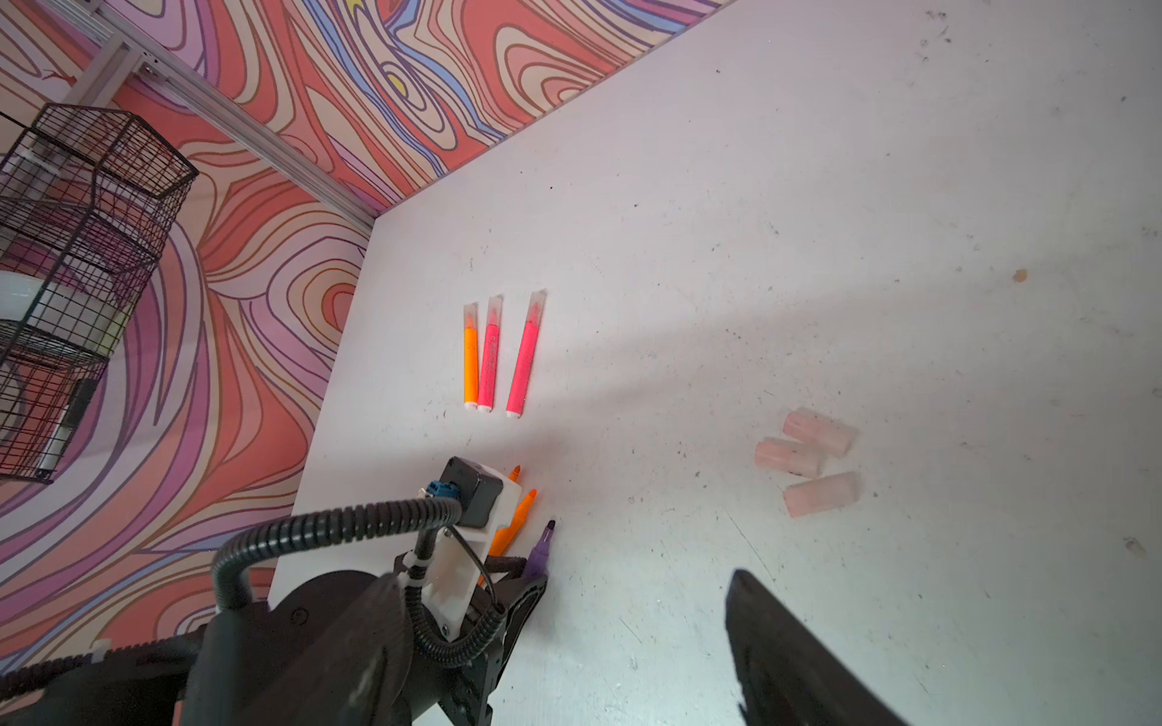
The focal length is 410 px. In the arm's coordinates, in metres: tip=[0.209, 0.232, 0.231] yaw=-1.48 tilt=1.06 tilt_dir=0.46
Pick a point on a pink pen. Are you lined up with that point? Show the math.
Pink pen: at (522, 371)
Where the gripper would land, going straight down: (753, 597)
Offset right in the picture ≈ -0.191 m
Offset up in the picture ≈ 0.196 m
Picture right, in the arm's axes = (cos(yaw), sin(yaw)) = (cos(-1.48), sin(-1.48)) = (0.091, -0.996)
Picture up, in the arm's axes = (-sin(yaw), cos(yaw)) = (0.996, 0.091)
Move = offset right * picture right + offset up * picture up = -0.191 * (0.091, -0.996) + 0.196 * (0.996, 0.091) = (0.178, 0.208) m
Target = tip + move = (0.209, 0.232) + (0.178, 0.208) = (0.387, 0.440) m
Distance to move = sqrt(0.178^2 + 0.208^2) = 0.274 m
Lined up (within 0.02 m)? 0.274 >= 0.02, so no
